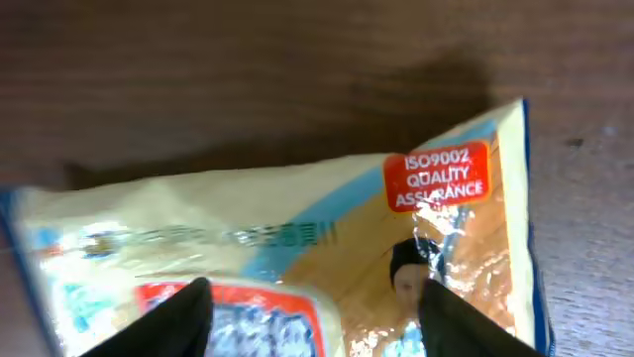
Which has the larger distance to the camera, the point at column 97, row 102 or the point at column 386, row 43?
the point at column 97, row 102
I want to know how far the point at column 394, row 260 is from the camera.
4.0 inches
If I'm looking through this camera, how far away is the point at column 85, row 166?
6.6 inches
